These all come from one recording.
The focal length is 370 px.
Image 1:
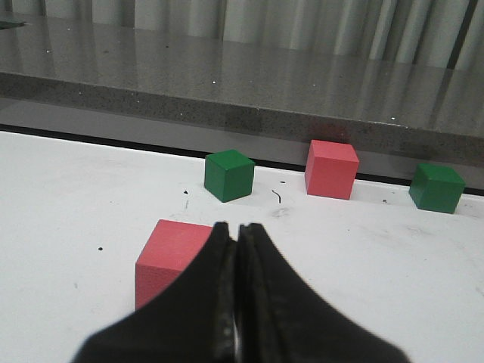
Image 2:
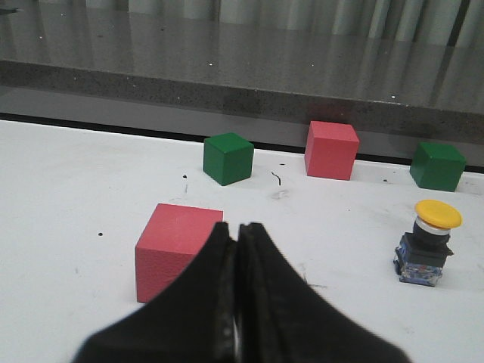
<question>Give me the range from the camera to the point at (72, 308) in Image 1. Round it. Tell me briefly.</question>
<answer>Roughly 31 centimetres.</answer>
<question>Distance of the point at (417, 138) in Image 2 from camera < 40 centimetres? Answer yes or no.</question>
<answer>no</answer>
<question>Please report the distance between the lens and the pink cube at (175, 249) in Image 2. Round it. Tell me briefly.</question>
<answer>About 28 centimetres from the camera.</answer>
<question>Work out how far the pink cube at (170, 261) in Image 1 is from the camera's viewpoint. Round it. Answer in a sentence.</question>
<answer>It's roughly 29 centimetres from the lens.</answer>
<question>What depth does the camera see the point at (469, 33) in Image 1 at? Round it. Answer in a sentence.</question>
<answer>It's roughly 108 centimetres from the lens.</answer>
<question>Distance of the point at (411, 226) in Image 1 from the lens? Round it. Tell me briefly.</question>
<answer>About 48 centimetres from the camera.</answer>
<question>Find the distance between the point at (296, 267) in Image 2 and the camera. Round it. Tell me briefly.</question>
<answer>Approximately 36 centimetres.</answer>
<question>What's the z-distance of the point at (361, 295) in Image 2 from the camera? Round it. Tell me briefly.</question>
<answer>Maybe 34 centimetres.</answer>
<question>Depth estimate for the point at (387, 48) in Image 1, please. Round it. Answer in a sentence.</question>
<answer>The camera is 114 centimetres from the point at (387, 48) in Image 1.</answer>
